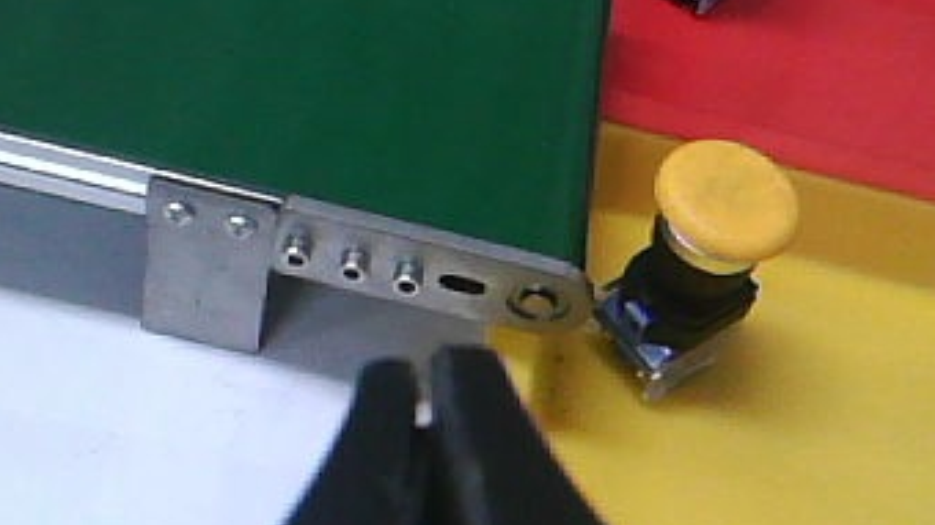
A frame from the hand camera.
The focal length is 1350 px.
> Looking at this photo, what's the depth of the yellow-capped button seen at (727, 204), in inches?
13.7
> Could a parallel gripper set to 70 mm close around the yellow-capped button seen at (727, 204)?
Yes.
